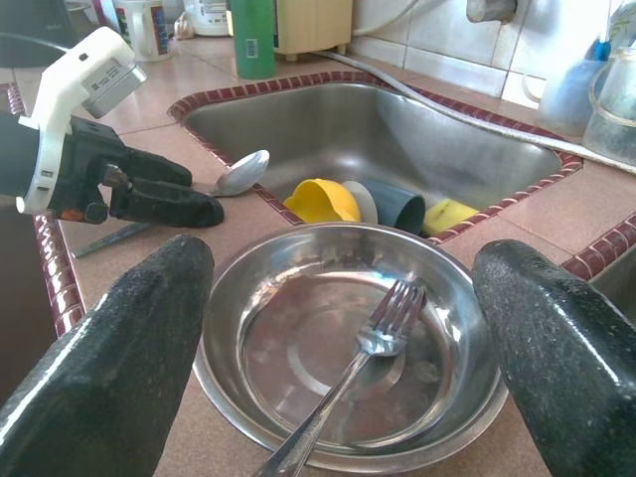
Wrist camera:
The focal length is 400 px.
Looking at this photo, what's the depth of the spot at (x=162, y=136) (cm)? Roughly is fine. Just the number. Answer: 42
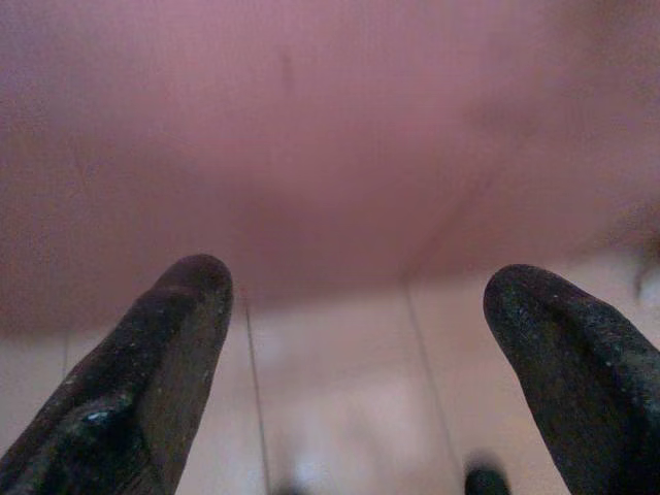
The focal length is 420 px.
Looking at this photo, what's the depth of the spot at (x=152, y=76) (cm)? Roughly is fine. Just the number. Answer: 23
